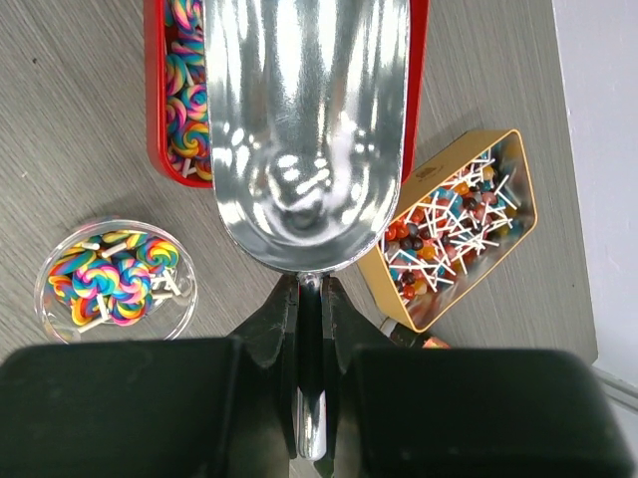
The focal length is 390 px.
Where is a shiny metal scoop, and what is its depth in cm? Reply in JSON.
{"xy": [304, 129], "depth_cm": 11.5}
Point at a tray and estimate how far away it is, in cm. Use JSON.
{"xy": [153, 119], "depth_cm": 22.7}
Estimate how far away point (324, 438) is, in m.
0.11
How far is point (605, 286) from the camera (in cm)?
57.2
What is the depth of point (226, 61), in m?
0.11
